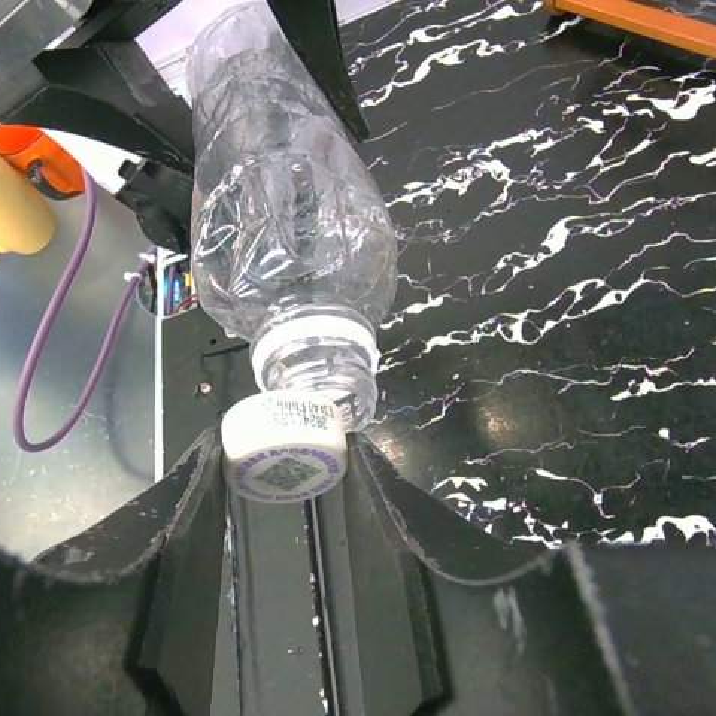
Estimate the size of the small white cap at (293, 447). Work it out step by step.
Actual span ~ 2.7 cm
Edges: (224, 447), (346, 447)
Span in pixels = 346 - 224 = 122 px
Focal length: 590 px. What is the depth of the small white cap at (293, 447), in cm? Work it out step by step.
Depth = focal length * actual span / span in pixels = 590 * 2.7 / 122 = 13.1 cm
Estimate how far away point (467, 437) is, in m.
0.403
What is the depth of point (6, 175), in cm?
57.9
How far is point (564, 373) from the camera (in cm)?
39.5
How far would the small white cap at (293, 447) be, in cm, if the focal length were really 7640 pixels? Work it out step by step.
Depth = focal length * actual span / span in pixels = 7640 * 2.7 / 122 = 169.1 cm
